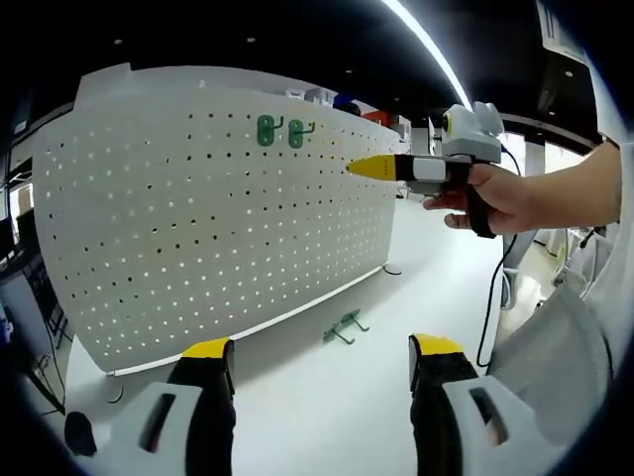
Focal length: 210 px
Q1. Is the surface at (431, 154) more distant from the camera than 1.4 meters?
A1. Yes

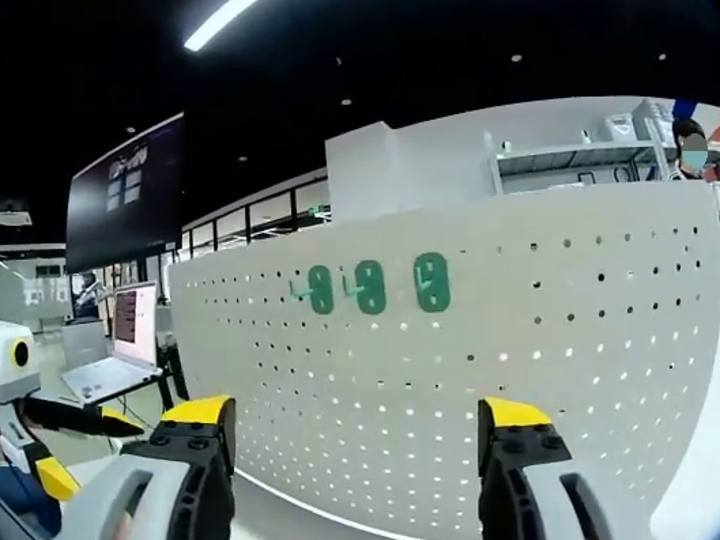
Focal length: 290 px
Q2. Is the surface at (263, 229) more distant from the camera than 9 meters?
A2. No

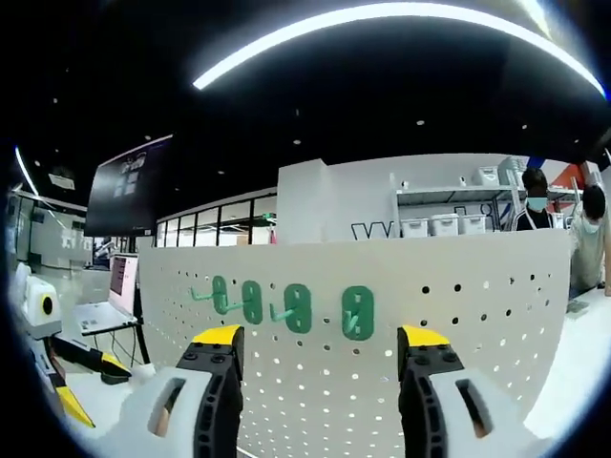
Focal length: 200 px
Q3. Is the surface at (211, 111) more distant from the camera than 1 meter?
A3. Yes

